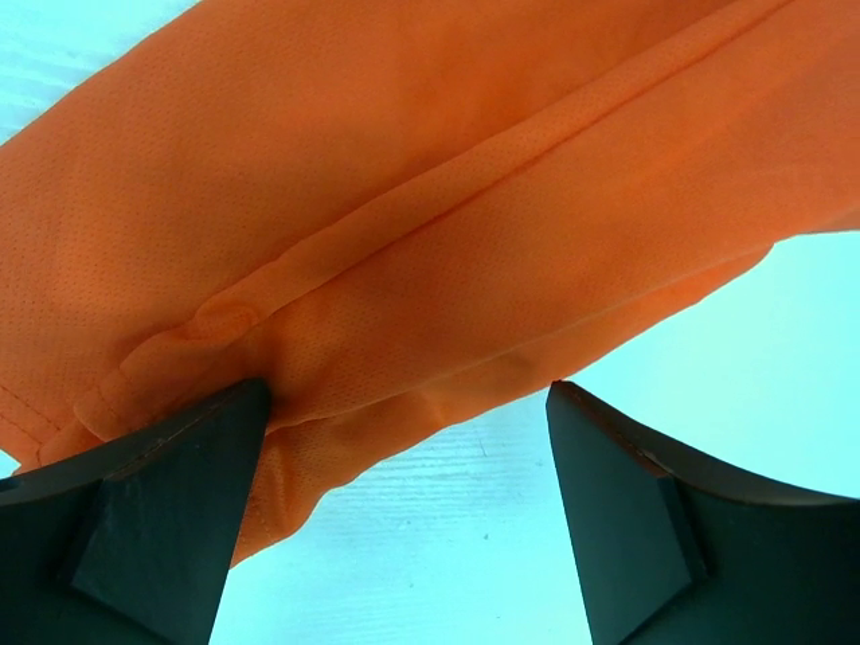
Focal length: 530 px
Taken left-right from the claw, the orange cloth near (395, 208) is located 0.2 cm to the left.
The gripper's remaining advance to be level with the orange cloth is 2.7 cm.
